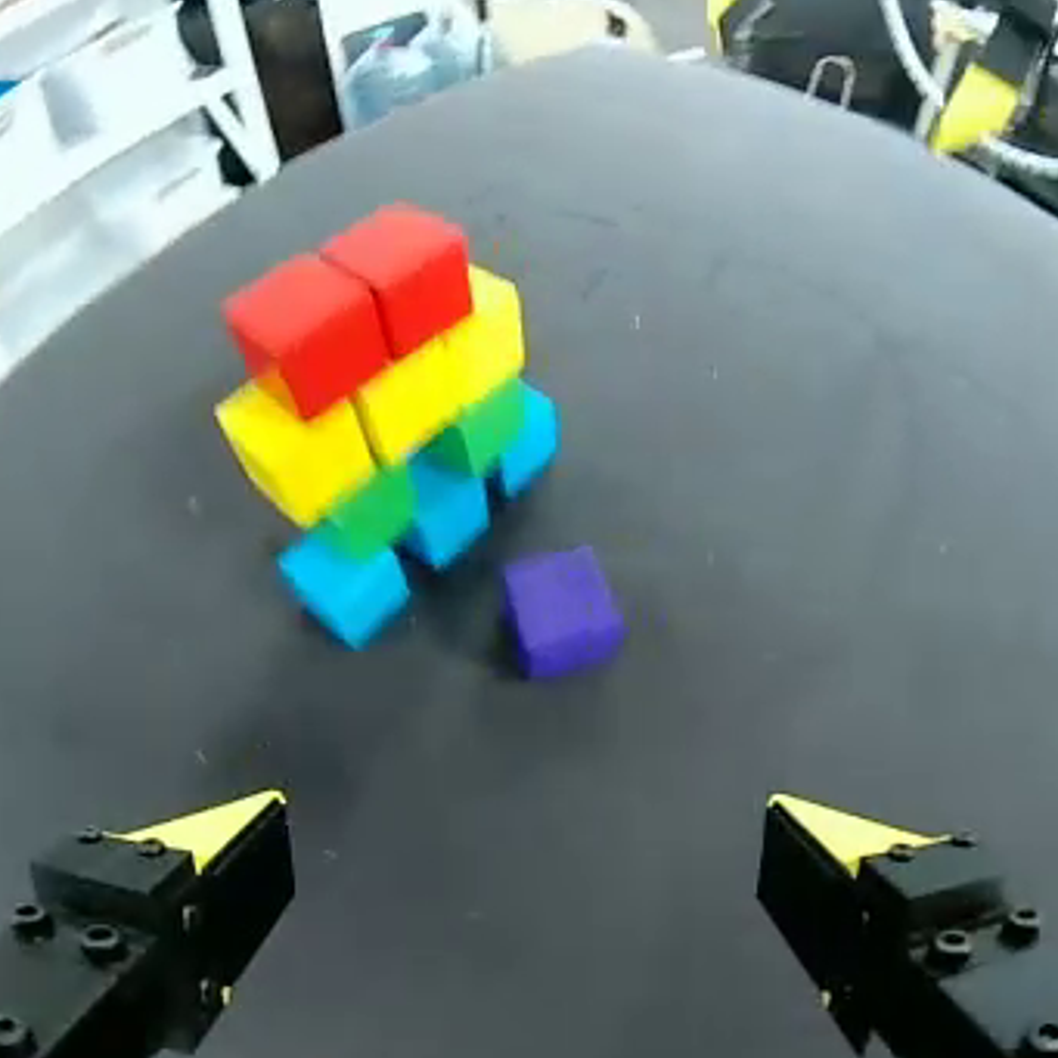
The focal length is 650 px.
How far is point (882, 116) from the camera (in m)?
1.333
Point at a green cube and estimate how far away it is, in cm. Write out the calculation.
Pixel: (482, 435)
Endpoints: (449, 466), (523, 401)
Apparent size = √((523 − 449)² + (466 − 401)²) = 98 px
Actual size ≈ 3.5 cm
Distance from the camera = focal length × actual size / apparent size = 650 × 3.5 / 98 = 23.2 cm
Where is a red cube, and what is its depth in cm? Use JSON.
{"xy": [401, 249], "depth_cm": 15.7}
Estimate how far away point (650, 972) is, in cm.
17.3
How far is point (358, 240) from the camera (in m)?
0.161
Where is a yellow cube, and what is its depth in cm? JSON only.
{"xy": [311, 460], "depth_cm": 17.1}
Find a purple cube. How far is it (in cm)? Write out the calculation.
Pixel: (566, 622)
Endpoints: (514, 624), (613, 599)
Apparent size = √((613 − 514)² + (624 − 599)²) = 102 px
Actual size ≈ 3.2 cm
Distance from the camera = focal length × actual size / apparent size = 650 × 3.2 / 102 = 20.4 cm
